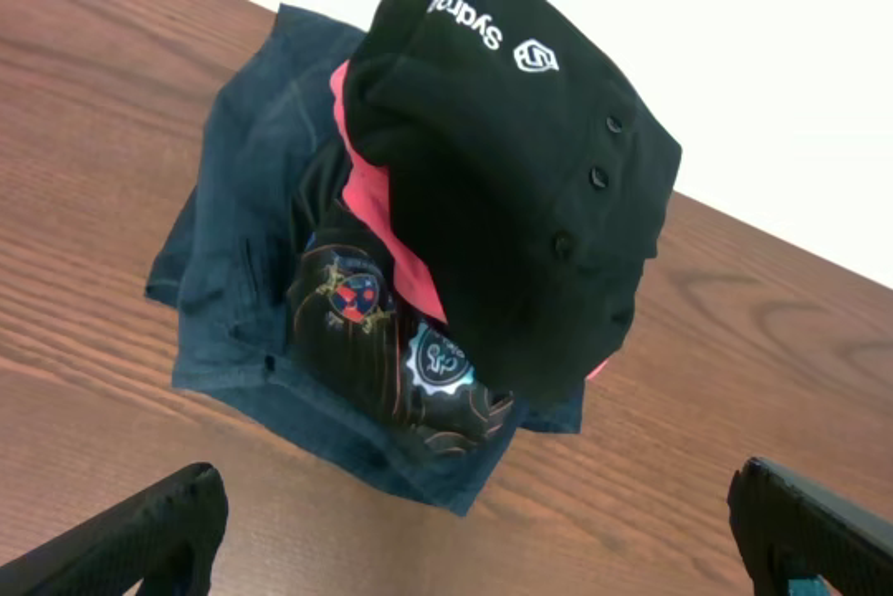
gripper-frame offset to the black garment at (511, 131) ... 1.5 centimeters to the right, 3.1 centimeters up, 19.4 centimeters forward
